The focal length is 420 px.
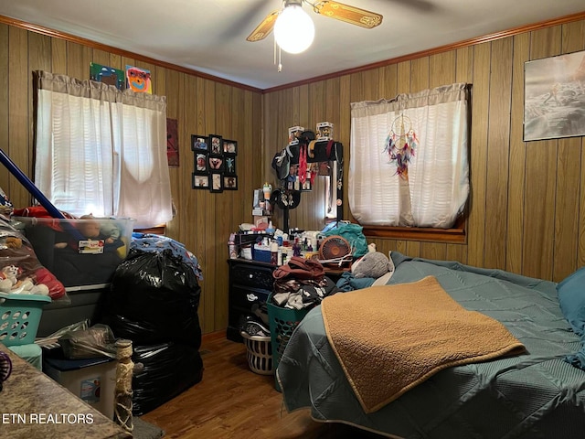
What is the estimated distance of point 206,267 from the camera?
3758 millimetres

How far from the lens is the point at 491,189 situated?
2.86 meters

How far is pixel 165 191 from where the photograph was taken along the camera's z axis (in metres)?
3.34

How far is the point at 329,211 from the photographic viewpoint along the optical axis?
3.66 m

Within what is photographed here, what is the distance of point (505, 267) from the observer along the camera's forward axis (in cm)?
282

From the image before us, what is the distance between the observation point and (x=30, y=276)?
1.98 meters

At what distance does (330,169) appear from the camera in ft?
11.9

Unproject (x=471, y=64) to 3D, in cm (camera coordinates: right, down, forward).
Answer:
(125, -108, 291)

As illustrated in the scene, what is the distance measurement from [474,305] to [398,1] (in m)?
1.74

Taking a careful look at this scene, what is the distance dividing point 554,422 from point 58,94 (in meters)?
3.17

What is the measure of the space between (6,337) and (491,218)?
286cm

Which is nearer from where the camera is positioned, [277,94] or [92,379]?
[92,379]

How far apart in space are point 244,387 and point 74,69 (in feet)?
8.11

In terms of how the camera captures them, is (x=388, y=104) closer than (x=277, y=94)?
Yes

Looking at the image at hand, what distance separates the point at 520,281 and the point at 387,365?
142 cm

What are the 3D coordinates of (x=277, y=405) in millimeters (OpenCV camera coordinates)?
(-93, 1150, 2566)

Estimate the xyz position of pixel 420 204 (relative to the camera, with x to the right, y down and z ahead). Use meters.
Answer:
(0.96, -0.11, 3.11)

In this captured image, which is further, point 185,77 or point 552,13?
point 185,77

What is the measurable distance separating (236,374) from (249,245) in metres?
1.15

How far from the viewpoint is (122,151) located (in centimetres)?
309

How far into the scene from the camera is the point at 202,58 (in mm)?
3305

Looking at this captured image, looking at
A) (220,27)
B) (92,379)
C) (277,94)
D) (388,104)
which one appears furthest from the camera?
(277,94)

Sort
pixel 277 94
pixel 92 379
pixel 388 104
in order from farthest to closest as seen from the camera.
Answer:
pixel 277 94 → pixel 388 104 → pixel 92 379
